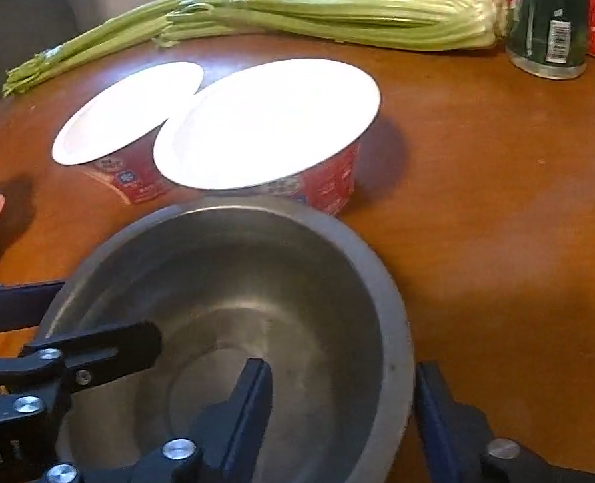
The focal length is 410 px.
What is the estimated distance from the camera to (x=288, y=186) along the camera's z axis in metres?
0.160

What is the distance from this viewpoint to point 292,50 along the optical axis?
0.357 meters

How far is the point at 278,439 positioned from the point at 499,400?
82 millimetres

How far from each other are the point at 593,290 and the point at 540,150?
0.098m

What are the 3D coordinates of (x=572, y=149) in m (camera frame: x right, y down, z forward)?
(0.162, -0.058, 0.201)

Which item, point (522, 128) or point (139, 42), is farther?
point (139, 42)

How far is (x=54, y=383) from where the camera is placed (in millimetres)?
95

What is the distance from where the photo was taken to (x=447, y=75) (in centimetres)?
27.7

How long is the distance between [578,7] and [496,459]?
0.295 m

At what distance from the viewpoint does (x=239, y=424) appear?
8.8 centimetres

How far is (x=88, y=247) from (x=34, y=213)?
0.099 meters

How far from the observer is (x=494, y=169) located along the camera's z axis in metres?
0.203

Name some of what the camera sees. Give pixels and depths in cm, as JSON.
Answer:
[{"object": "steel bowl", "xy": [245, 314], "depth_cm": 16.6}]

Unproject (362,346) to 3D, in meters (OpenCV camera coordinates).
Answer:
(0.020, 0.032, 0.123)

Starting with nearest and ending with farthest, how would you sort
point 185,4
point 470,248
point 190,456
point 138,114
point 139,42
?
1. point 190,456
2. point 470,248
3. point 138,114
4. point 185,4
5. point 139,42

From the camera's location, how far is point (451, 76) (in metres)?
0.276

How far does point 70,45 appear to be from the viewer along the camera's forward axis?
517 millimetres

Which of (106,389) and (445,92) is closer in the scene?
(106,389)
